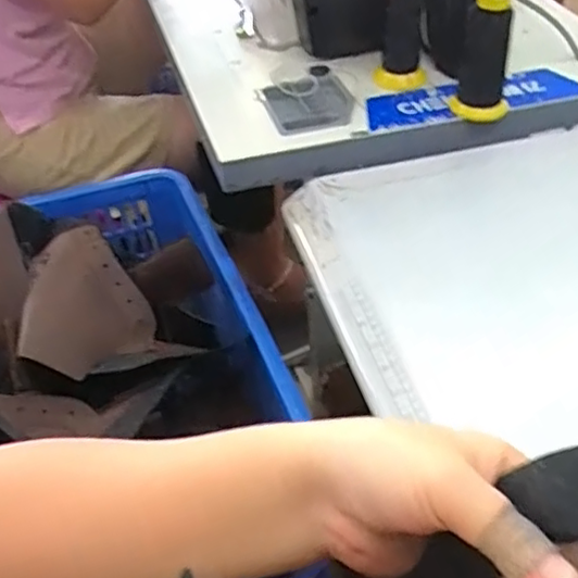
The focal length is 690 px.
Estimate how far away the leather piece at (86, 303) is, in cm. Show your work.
Edges: (85, 224), (84, 379)
Real span ≈ 16.0 cm
Apparent span = sqrt((85 - 84)^2 + (379 - 224)^2) = 155 px
Depth = focal length * real span / apparent span = 690 * 16.0 / 155 = 71.2 cm
